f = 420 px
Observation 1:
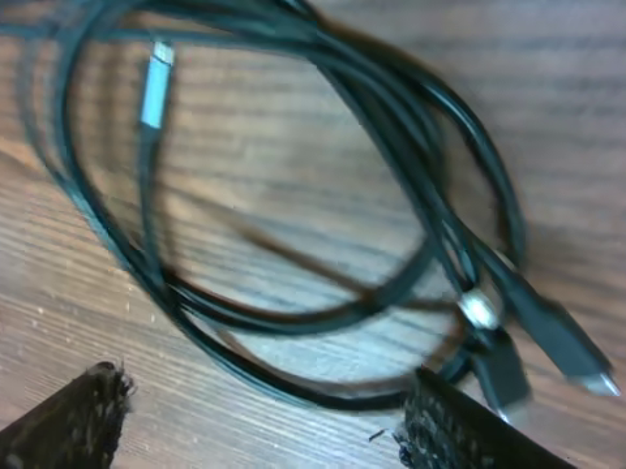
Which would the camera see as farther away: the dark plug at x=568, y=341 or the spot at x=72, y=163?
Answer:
spot at x=72, y=163
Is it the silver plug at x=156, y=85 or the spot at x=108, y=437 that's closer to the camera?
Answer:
spot at x=108, y=437
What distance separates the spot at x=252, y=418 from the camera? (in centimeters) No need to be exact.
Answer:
18
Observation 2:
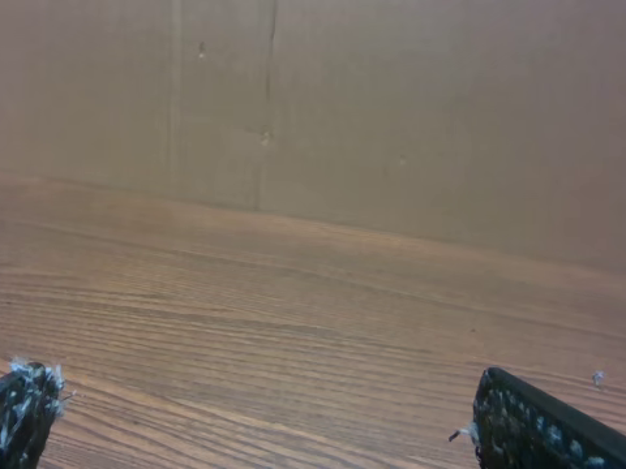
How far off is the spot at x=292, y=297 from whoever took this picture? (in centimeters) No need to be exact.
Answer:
45
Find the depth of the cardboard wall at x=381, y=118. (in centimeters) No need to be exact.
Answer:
58
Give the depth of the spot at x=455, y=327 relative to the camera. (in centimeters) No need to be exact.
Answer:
44
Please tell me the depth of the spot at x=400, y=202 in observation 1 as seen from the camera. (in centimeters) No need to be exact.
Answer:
13
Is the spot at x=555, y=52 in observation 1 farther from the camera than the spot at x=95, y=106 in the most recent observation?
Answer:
no
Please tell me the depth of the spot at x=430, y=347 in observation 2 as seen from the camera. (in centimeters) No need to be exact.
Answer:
41
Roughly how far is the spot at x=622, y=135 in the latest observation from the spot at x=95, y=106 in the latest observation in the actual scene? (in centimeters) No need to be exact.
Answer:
72
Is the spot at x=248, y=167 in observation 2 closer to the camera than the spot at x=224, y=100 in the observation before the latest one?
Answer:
no
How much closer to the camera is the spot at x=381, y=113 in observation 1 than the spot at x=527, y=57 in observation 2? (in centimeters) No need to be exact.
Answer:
41
